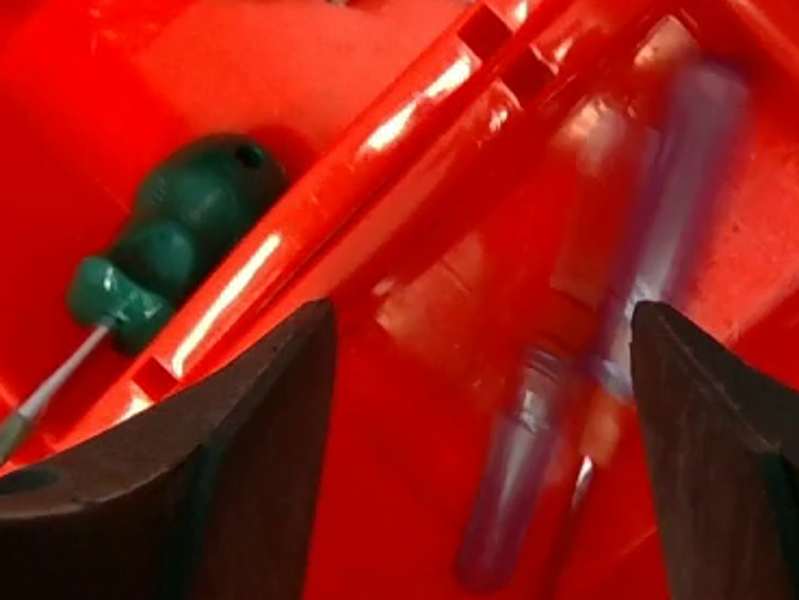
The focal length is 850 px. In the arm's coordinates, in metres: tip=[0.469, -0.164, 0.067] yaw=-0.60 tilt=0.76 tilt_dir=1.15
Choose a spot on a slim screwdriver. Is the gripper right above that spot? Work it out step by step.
Slim screwdriver: at (611, 338)
Going straight down, the gripper lands at: (529, 257)
Gap right in the image ≈ 0.022 m
Gap up in the image ≈ -0.016 m
Image right, in the arm's axes = (cos(yaw), sin(yaw)) = (cos(-0.60), sin(-0.60)) = (0.825, -0.565)
Image up, in the arm's axes = (-sin(yaw), cos(yaw)) = (0.565, 0.825)
Move = gap right × image right + gap up × image up = 0.022 × (0.825, -0.565) + (-0.016) × (0.565, 0.825) = (0.009, -0.026) m
Target = tip + move = (0.469, -0.164) + (0.009, -0.026) = (0.478, -0.190) m
Distance to move = √(0.009² + (-0.026)²) = 0.028 m
Lined up (within 0.02 m)? 0.028 ≥ 0.02, so no
